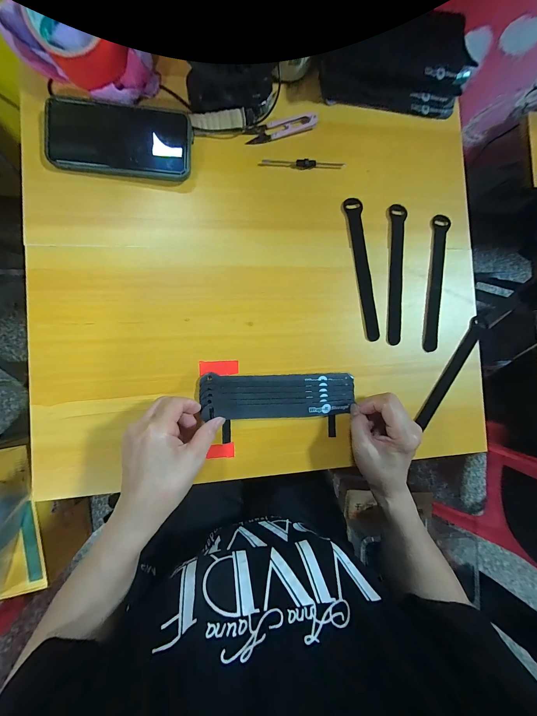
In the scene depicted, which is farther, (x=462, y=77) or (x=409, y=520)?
(x=462, y=77)

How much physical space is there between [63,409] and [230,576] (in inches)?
10.09

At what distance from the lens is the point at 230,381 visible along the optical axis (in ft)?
1.08

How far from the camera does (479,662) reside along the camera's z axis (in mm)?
334

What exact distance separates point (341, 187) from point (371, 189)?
0.04 m

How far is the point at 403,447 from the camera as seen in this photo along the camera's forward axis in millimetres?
278

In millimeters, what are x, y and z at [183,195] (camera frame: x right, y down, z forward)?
(-112, -215, 345)

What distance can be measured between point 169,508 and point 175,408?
0.09m

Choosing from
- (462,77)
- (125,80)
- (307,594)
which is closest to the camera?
(307,594)

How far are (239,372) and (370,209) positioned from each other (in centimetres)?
28.9

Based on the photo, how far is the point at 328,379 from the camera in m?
0.35

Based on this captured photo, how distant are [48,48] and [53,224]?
175 mm

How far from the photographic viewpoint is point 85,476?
30.8 cm

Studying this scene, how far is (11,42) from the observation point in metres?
0.29

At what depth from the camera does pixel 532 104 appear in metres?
0.47

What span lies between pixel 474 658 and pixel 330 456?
0.31m

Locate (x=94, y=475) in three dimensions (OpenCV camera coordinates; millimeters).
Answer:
(-207, 139, 310)

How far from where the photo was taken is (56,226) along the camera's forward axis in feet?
1.06

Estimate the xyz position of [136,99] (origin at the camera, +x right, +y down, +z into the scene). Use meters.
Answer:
(-0.165, -0.322, 0.326)

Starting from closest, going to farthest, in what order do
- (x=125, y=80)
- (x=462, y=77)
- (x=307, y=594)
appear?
(x=307, y=594)
(x=125, y=80)
(x=462, y=77)

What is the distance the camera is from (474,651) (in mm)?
336
